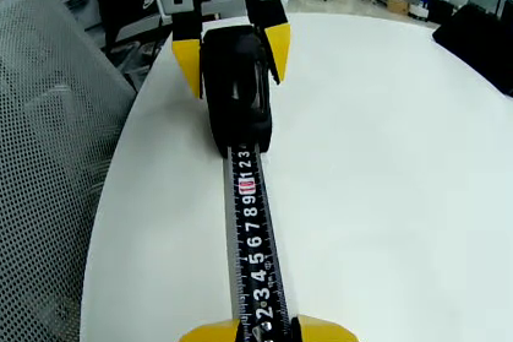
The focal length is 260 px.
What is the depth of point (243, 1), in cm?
78.3
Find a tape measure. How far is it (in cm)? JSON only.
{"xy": [260, 286], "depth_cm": 13.0}
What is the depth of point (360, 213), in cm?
16.2
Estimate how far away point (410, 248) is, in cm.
14.5
